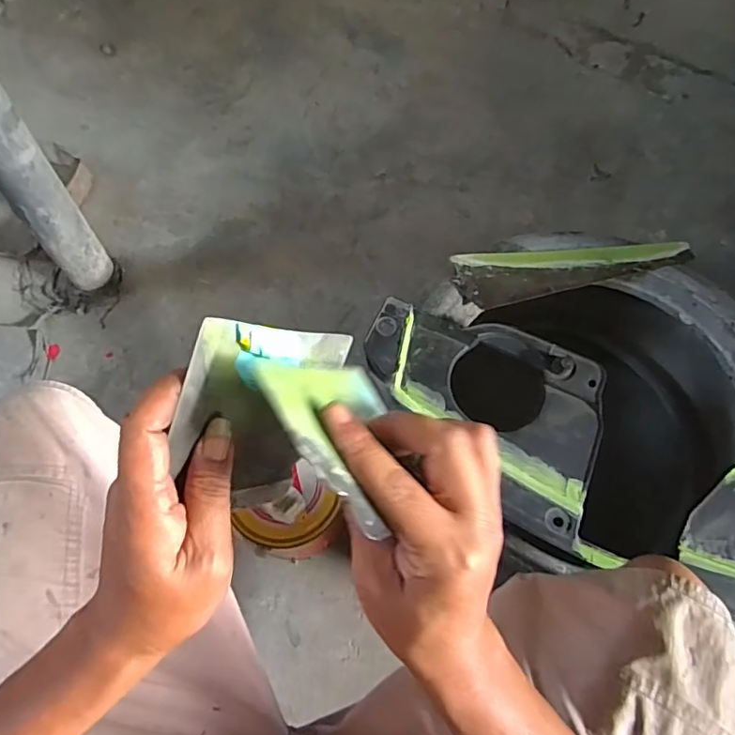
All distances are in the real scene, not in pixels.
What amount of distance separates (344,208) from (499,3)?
71.8cm

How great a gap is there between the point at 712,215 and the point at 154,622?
1186 mm

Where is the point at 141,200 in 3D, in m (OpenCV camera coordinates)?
(-0.426, -0.315, 1.052)

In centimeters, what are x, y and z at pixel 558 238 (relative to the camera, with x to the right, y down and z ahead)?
(27.7, -18.7, 80.2)

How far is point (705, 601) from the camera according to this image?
463 millimetres

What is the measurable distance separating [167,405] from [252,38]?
1.189 metres

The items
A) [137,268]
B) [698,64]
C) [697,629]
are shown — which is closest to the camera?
[697,629]

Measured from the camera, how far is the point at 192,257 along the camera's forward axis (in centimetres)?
101.0

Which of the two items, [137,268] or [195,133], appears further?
[195,133]

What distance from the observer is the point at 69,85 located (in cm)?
116.5

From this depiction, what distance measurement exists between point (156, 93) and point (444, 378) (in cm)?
92.3

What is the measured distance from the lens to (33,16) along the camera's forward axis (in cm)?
124.8

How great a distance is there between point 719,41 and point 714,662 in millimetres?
1390

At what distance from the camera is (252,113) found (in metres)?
1.142

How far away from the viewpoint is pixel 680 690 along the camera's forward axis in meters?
0.424

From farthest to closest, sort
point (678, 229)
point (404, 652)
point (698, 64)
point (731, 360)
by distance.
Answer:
point (698, 64)
point (678, 229)
point (731, 360)
point (404, 652)

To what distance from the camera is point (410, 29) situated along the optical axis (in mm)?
1243

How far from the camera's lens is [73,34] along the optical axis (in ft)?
4.036

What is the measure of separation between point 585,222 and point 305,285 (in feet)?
1.813

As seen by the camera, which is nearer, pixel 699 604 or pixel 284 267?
pixel 699 604

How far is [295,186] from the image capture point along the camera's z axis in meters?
1.083

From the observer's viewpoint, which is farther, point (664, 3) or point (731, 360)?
point (664, 3)

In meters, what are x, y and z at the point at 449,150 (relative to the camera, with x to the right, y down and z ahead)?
(0.165, -0.438, 1.122)
